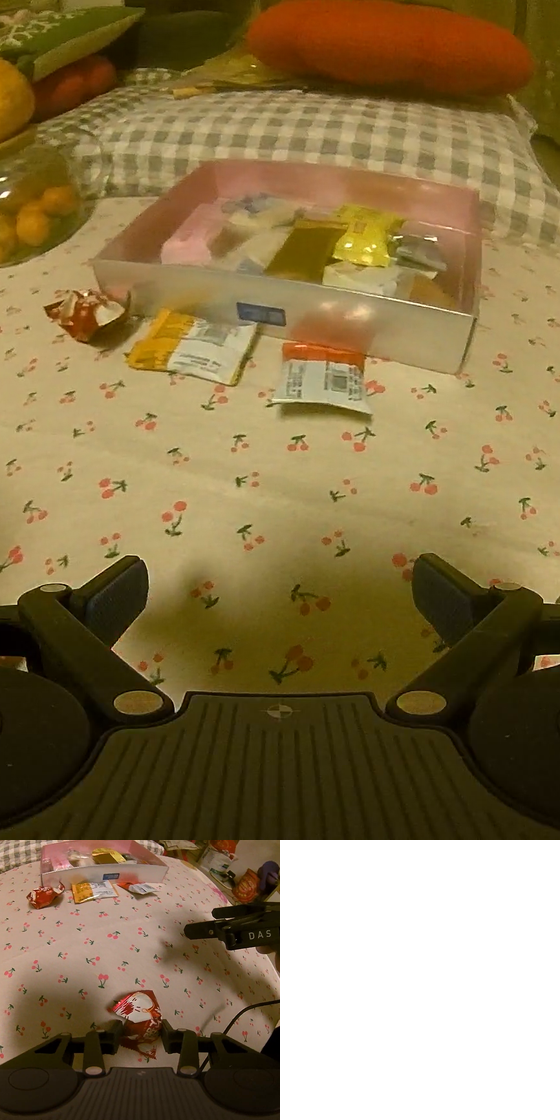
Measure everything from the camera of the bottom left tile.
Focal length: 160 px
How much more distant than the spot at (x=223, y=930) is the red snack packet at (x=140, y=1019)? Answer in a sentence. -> The red snack packet at (x=140, y=1019) is farther by 23 mm.
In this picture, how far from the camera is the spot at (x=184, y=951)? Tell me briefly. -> Roughly 234 mm.
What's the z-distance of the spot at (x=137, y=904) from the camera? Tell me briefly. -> Approximately 255 mm.
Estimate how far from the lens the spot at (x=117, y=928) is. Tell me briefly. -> Estimated at 220 mm.
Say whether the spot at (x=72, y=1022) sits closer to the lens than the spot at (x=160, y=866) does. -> yep
